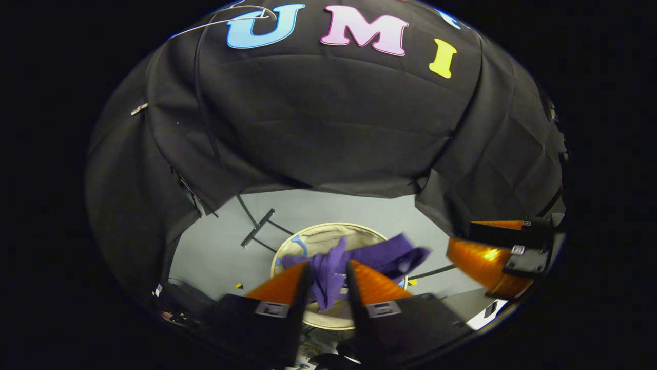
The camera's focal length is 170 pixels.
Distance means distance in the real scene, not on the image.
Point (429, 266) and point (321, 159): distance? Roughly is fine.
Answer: 1.10 metres.
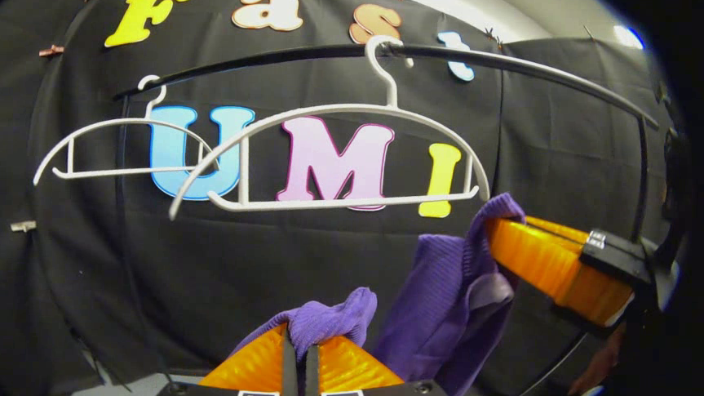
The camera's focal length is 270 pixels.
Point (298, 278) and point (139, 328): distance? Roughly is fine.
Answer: 0.72 metres.
